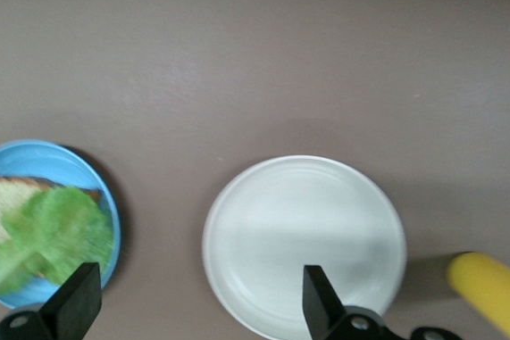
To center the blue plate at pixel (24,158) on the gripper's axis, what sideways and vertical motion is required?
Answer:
21.8 cm to the left, then 2.1 cm up
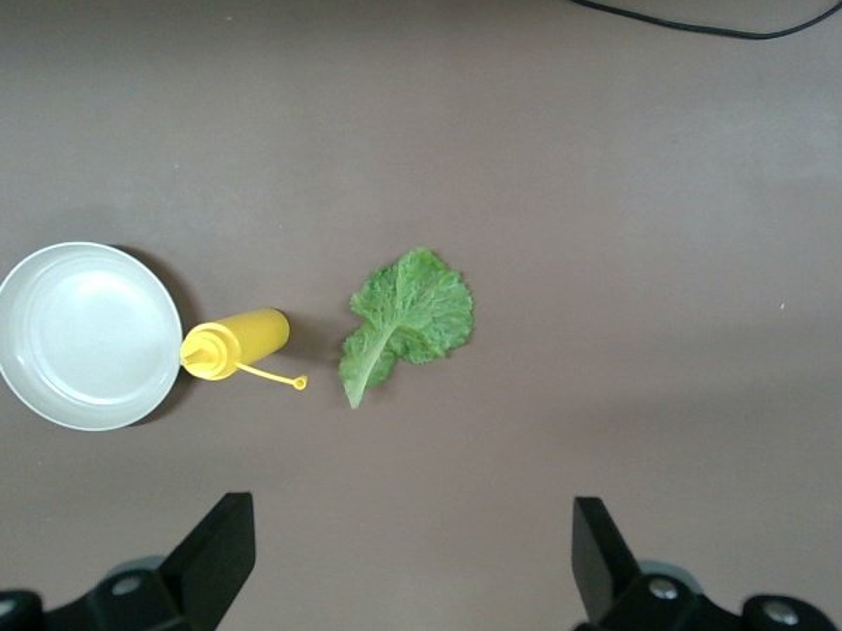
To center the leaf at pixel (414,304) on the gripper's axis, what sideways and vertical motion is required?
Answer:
2.6 cm to the left, then 2.0 cm up
